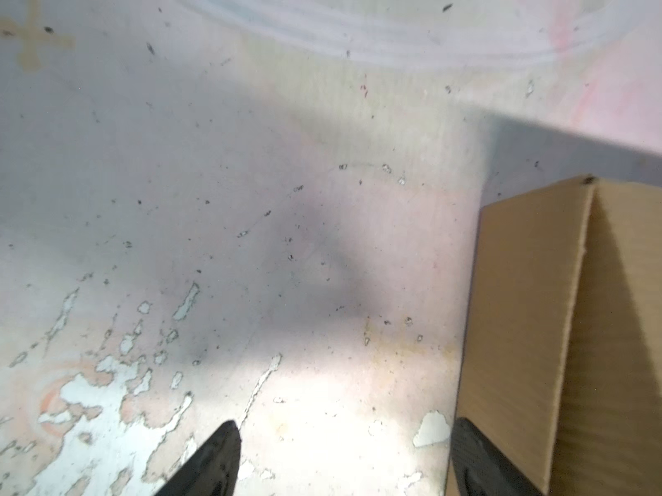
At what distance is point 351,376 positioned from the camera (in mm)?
133

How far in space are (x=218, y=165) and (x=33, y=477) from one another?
0.142 metres

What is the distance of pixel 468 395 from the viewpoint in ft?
0.431

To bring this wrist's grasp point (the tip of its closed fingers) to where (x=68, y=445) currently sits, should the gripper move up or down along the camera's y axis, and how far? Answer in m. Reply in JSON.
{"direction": "down", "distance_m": 0.018}

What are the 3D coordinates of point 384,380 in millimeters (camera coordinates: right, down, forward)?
(27, 63, 135)

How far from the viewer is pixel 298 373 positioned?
12.9 cm

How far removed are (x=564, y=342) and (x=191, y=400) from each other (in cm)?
14.7

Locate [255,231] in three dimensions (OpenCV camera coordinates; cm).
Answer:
(-3.3, -0.6, 12.7)

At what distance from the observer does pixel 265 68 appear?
12.8 cm

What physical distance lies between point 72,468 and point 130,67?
0.156 m

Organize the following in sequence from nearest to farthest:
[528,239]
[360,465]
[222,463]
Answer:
1. [222,463]
2. [528,239]
3. [360,465]

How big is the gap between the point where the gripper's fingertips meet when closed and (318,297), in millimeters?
55

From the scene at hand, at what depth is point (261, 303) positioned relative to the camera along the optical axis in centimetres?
12.7

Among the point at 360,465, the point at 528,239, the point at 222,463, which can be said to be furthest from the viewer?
the point at 360,465

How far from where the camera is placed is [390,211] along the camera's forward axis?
5.37 inches

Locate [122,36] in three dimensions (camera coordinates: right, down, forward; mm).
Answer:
(-81, -77, 120)

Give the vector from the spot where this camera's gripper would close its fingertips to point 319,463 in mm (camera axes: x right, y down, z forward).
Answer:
(-9, 41, 40)

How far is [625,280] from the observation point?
81 mm

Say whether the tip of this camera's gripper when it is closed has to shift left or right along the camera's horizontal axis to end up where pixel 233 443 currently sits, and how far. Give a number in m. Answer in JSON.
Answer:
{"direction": "left", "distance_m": 0.034}

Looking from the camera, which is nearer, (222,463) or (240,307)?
(222,463)

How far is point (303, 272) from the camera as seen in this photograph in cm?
13.0

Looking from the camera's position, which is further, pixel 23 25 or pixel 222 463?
pixel 23 25

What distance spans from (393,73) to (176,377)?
162 millimetres

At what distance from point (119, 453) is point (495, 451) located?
0.483 feet

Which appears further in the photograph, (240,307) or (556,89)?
(556,89)

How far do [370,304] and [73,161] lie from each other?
134mm

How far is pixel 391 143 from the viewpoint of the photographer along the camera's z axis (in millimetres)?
137
